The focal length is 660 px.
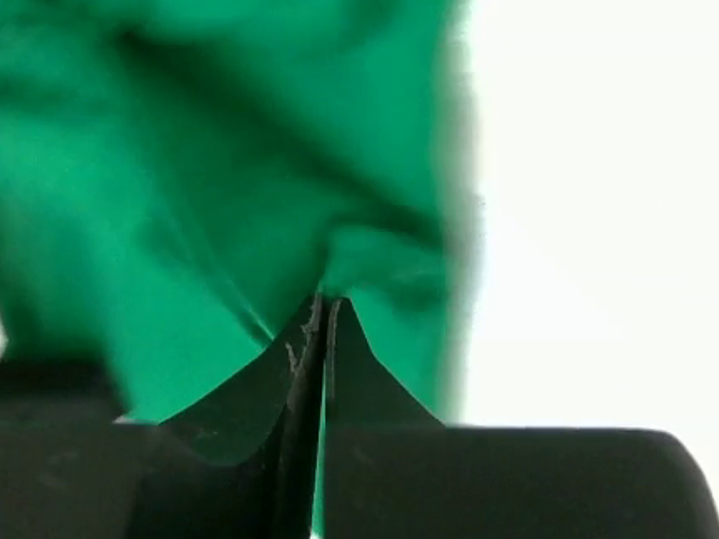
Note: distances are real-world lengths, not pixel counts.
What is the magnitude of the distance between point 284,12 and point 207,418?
107 mm

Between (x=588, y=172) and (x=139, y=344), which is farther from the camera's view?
(x=139, y=344)

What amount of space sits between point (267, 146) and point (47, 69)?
0.07 meters

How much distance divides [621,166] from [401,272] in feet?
0.22

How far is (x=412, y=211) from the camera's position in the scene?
0.18 m

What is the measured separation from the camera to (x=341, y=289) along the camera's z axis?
20.1 cm

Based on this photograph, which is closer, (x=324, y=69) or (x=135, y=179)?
(x=324, y=69)

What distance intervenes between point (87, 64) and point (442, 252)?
0.12 meters

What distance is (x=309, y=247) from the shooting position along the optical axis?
19.8 centimetres

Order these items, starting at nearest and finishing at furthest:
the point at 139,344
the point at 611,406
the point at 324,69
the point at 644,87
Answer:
the point at 644,87
the point at 324,69
the point at 611,406
the point at 139,344

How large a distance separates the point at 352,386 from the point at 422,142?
3.43 inches

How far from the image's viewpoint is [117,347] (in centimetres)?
26.2

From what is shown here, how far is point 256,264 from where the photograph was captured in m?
0.21

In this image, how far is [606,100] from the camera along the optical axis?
142 millimetres

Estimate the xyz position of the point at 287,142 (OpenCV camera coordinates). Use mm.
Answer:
(-20, -35, 180)

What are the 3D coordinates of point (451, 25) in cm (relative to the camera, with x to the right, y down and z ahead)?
(2.1, -5.6, 14.7)

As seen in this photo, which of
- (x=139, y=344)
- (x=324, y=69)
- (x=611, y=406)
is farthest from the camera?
(x=139, y=344)

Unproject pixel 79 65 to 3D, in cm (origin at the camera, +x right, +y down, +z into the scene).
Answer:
(-8.4, -6.1, 19.1)

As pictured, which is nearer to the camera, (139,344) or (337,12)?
(337,12)

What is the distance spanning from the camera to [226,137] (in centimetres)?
19.0

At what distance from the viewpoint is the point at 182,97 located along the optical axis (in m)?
0.19

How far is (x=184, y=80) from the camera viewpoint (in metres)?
0.19
